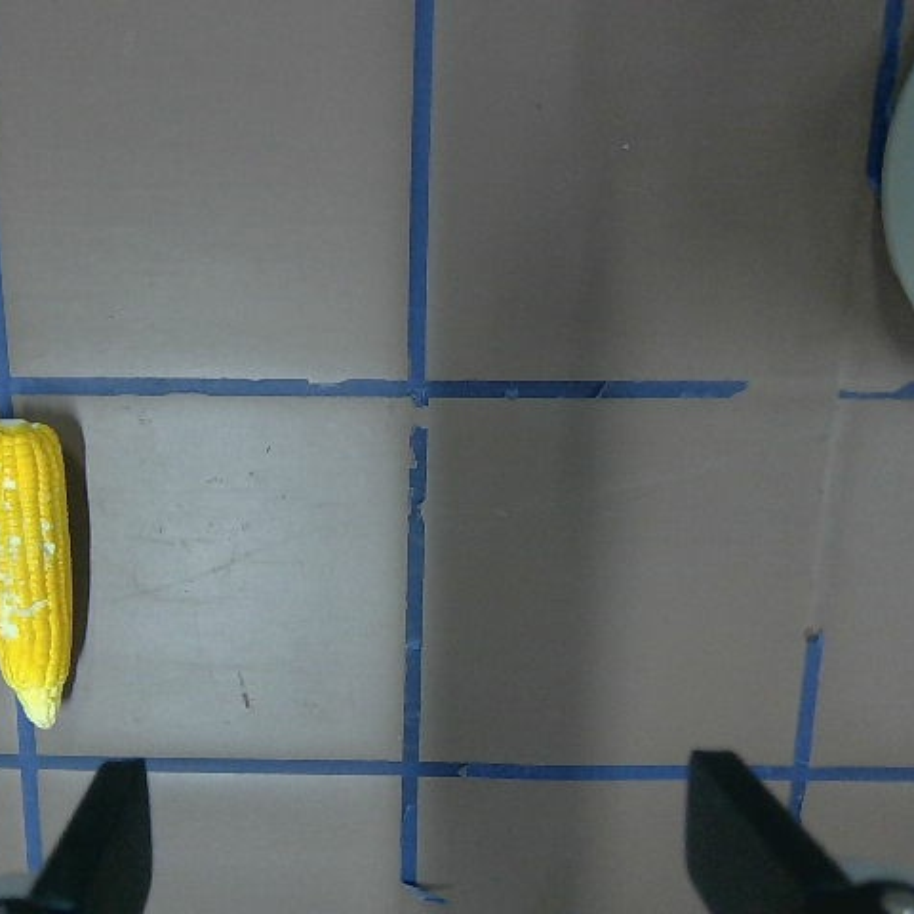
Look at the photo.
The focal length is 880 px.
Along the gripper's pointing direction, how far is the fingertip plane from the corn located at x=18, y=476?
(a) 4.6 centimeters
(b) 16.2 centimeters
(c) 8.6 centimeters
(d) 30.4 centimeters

d

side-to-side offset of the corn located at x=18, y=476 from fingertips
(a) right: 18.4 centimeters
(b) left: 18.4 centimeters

b

